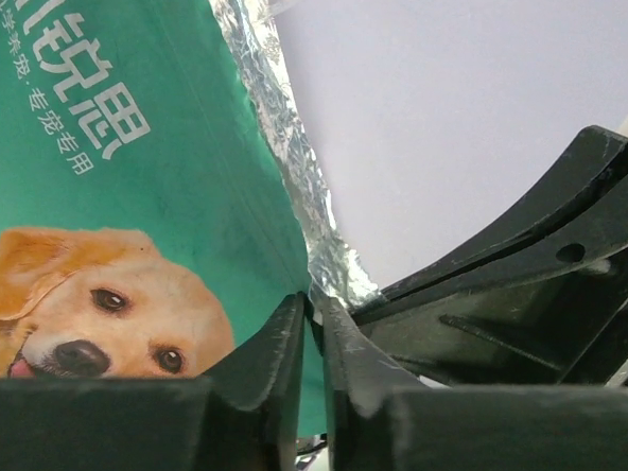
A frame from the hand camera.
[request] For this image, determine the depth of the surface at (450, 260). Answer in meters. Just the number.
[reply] 0.159
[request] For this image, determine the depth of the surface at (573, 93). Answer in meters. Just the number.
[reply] 0.704
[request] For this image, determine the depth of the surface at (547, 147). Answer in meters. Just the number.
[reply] 0.737
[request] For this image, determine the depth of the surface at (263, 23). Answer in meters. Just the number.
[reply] 0.831
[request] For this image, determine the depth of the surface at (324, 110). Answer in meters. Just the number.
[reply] 0.898
